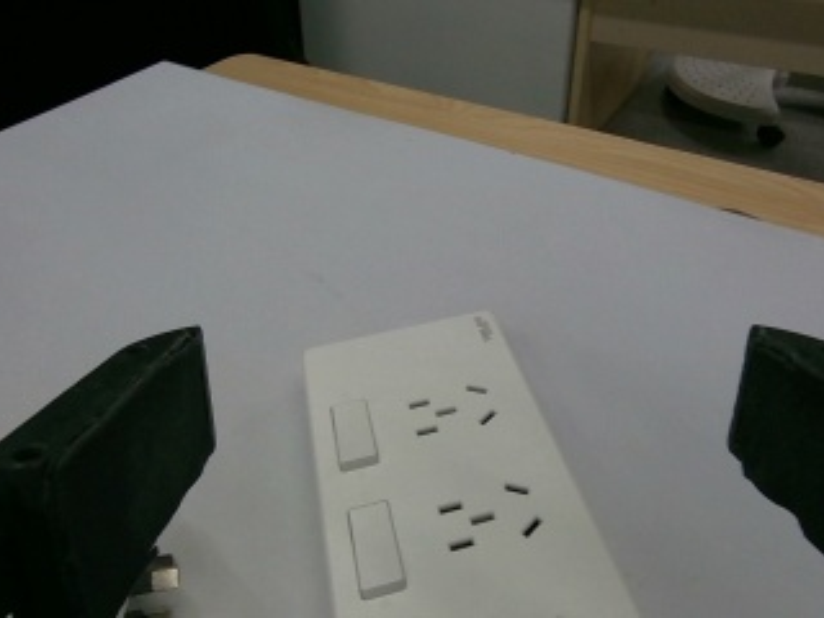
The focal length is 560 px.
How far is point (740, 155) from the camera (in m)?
1.52
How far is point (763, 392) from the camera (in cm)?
8.5
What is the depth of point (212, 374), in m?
0.26
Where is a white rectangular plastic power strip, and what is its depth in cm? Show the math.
Location: (462, 536)
Endpoints: (319, 494), (562, 464)
Apparent span = √((562 − 319)² + (494 − 464)²) = 245 px
True span ≈ 8.4 cm
Depth = focal length × true span ÷ apparent span = 560 × 8.4 ÷ 245 = 19.2 cm
